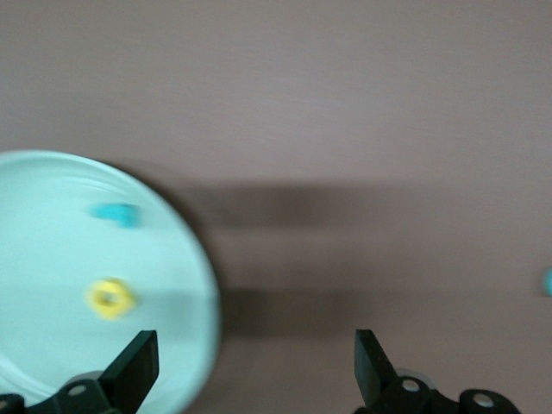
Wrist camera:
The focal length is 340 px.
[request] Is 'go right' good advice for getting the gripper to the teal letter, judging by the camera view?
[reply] no
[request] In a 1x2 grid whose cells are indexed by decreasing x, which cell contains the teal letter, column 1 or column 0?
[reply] column 1
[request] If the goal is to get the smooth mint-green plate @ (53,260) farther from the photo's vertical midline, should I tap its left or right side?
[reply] right
